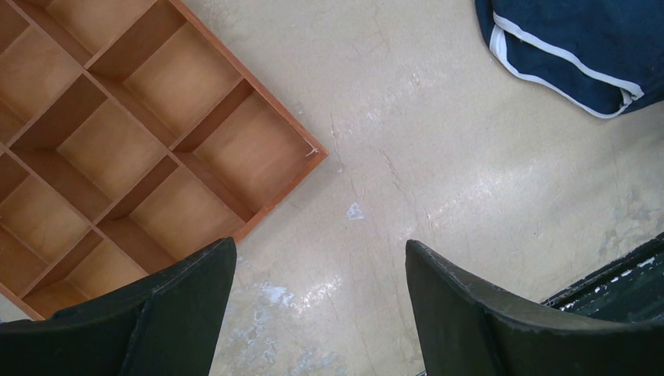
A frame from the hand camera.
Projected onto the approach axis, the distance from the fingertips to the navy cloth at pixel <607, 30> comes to 23.6 cm.
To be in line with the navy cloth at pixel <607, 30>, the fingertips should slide 25.8 cm to the right.
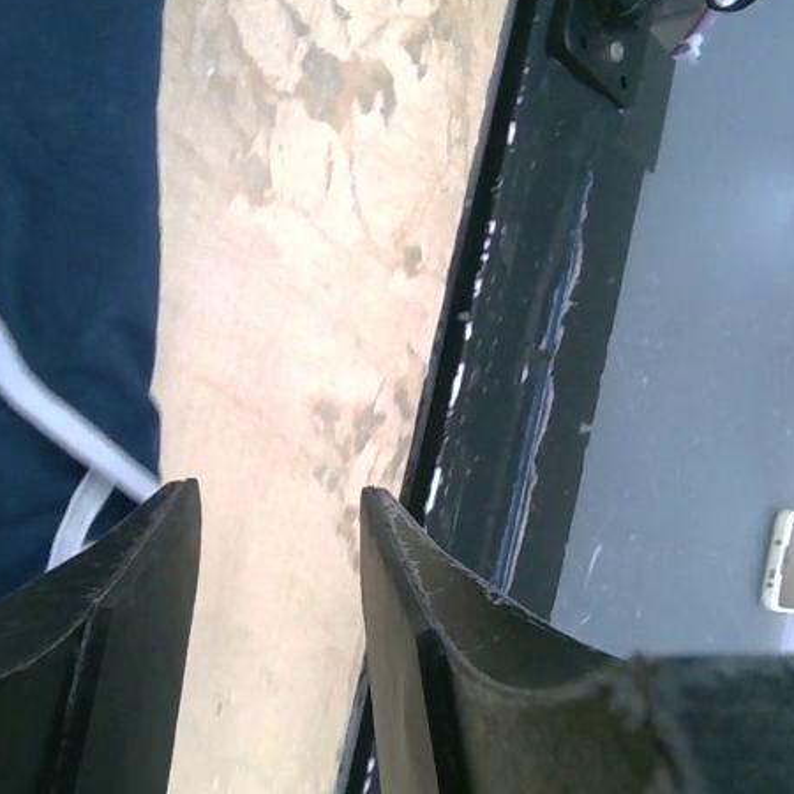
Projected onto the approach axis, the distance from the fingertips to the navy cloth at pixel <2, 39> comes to 9.1 cm.
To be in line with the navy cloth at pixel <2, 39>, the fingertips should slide 6.4 cm to the left.
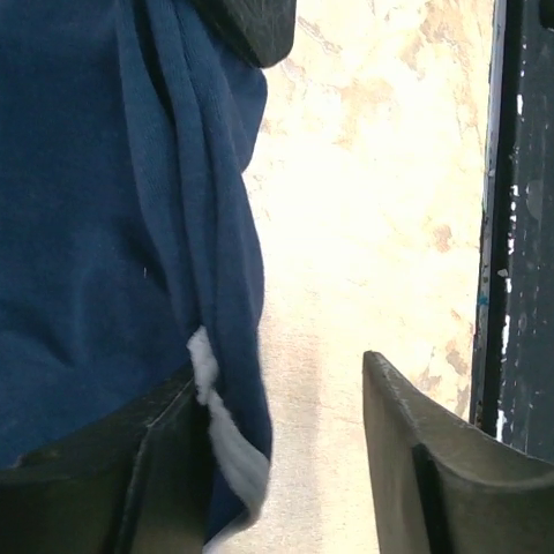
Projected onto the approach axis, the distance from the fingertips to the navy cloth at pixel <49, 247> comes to 2.3 cm.
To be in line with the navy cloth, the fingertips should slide 7.2 cm to the left.
